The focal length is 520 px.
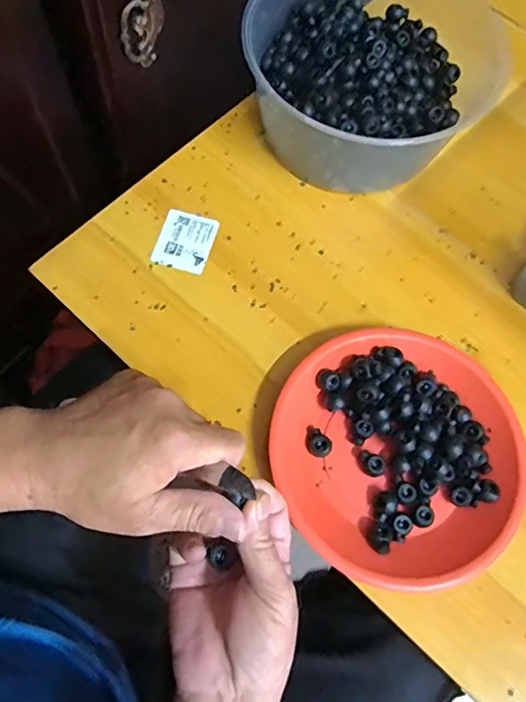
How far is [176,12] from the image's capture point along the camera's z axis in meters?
0.51

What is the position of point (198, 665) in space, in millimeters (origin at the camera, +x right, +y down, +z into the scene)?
(-36, 176, 292)

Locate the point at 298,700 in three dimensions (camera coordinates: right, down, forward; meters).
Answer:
(0.027, 0.264, 0.395)

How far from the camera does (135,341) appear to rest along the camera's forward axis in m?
0.45

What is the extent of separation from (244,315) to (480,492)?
237mm

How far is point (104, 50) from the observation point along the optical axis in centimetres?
48.6

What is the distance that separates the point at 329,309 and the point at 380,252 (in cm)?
7.8

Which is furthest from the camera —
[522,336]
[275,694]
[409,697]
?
[522,336]

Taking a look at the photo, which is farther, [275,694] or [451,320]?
[451,320]

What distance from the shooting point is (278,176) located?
0.51m

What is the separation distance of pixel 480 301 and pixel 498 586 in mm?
238

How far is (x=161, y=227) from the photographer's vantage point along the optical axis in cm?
48.5

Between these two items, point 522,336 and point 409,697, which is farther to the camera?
point 522,336

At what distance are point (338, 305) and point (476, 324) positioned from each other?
12.5cm

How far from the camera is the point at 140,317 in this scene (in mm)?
455

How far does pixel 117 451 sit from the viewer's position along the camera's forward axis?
0.29m

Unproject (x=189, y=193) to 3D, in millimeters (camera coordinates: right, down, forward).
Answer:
(-71, -152, 500)

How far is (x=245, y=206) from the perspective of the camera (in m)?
0.50

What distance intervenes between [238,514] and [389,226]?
1.070 ft

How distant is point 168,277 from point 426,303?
0.23 m

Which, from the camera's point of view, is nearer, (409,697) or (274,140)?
(409,697)

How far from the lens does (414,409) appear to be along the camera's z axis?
1.363 ft

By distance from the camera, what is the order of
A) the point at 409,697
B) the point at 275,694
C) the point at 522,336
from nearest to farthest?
1. the point at 275,694
2. the point at 409,697
3. the point at 522,336
